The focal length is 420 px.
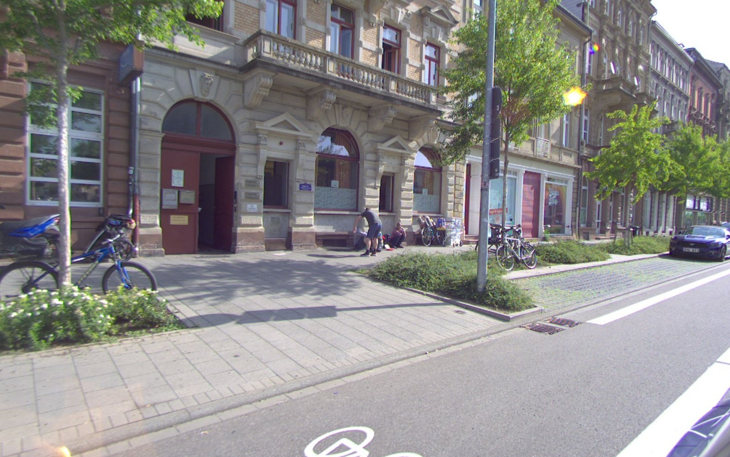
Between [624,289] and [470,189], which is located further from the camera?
[470,189]

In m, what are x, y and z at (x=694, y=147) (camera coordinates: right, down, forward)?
(18.94, -4.49, 24.14)

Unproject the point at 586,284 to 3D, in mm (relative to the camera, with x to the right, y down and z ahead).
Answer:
(5173, 1256, 9847)

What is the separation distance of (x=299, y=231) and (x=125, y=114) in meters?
5.44

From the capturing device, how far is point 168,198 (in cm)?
1063

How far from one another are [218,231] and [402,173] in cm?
683

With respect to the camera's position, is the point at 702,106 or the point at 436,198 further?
the point at 702,106

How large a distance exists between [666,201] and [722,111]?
22030 mm

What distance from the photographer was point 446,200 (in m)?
17.5

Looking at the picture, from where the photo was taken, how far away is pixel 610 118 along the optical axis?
2823 cm

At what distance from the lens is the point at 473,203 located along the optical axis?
64.0 ft

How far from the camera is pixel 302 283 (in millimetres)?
7914

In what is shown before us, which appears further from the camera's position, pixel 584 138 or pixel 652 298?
pixel 584 138

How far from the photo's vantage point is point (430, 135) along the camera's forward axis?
16479mm

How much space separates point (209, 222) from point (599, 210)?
25.3 m

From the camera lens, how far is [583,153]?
83.0 ft

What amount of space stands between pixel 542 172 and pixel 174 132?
18890 millimetres

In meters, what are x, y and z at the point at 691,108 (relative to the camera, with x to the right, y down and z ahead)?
(31.63, -11.20, 40.59)

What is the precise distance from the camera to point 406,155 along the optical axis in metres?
15.6

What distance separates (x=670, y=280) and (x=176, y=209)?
43.2 ft

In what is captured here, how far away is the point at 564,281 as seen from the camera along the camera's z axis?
33.2 ft

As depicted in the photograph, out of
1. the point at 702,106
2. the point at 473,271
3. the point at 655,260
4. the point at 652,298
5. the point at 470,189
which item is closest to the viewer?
the point at 473,271

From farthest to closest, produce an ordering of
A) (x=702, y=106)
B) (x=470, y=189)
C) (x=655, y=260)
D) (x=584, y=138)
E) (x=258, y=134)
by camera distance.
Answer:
1. (x=702, y=106)
2. (x=584, y=138)
3. (x=470, y=189)
4. (x=655, y=260)
5. (x=258, y=134)
